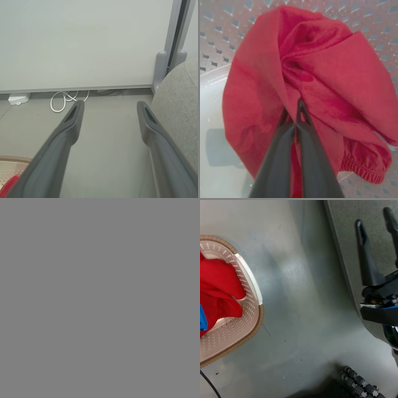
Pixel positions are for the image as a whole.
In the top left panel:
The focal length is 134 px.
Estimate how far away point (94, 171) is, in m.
0.427
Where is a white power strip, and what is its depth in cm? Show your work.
Position in the image: (18, 99)
Edges: (8, 99), (28, 98)
Apparent size = sqrt((28 - 8)^2 + (99 - 98)^2) = 20 px
Actual size: about 10.0 cm
Depth = focal length * actual size / apparent size = 134 * 10.0 / 20 = 67.0 cm
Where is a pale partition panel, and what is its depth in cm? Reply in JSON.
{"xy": [60, 41], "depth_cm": 50.2}
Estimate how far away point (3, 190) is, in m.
0.311
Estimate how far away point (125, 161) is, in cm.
44.5
